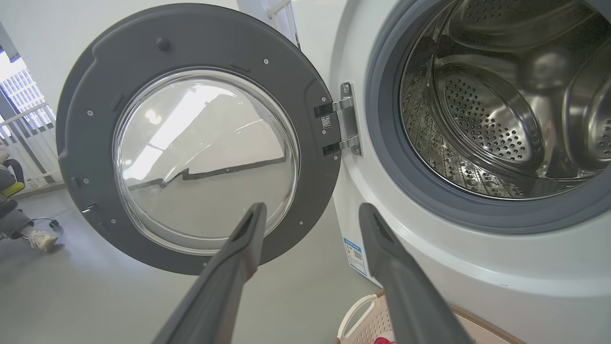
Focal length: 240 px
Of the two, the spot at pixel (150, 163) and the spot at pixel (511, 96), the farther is the spot at pixel (511, 96).
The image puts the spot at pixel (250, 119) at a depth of 13.2 in.
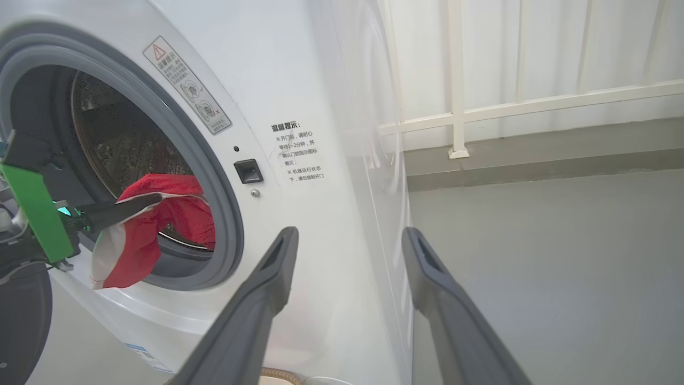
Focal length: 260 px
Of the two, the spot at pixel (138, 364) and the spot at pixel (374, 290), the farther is the spot at pixel (138, 364).
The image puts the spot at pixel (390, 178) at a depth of 13.9 in.
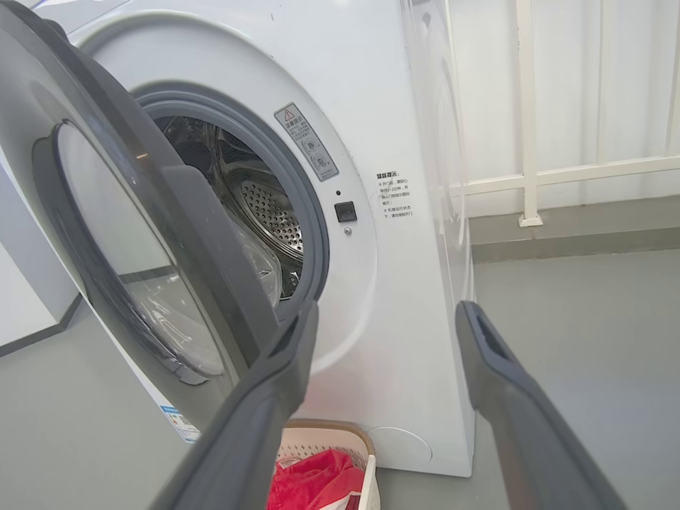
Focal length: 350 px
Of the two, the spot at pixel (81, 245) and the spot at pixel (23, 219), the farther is the spot at pixel (23, 219).
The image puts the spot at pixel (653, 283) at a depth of 29.2 in.
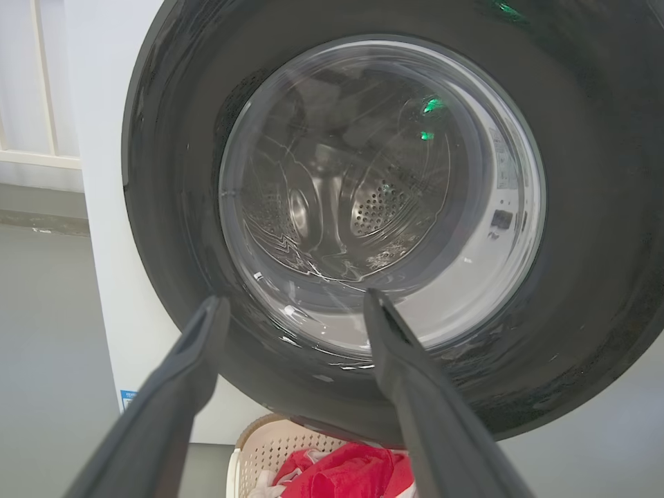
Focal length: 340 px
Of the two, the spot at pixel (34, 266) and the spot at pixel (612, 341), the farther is the spot at pixel (34, 266).
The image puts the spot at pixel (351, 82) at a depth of 12.9 in.
